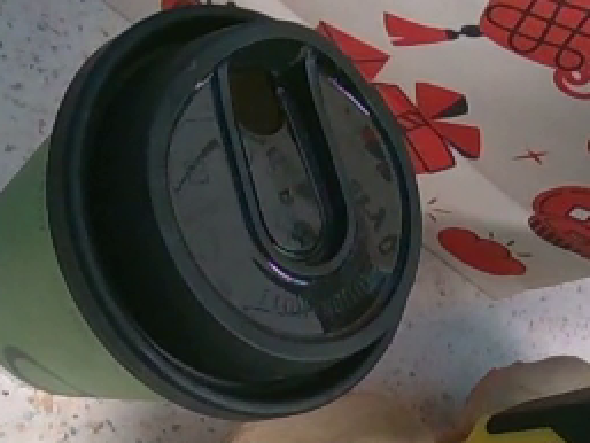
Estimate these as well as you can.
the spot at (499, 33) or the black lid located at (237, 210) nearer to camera the black lid located at (237, 210)
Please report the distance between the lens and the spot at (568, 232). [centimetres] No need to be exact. 34cm
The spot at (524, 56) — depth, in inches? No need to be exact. 11in
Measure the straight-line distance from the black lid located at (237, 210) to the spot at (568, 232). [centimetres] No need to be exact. 20cm
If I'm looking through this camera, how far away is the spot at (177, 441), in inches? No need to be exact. 11in
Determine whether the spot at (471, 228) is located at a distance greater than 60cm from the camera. no
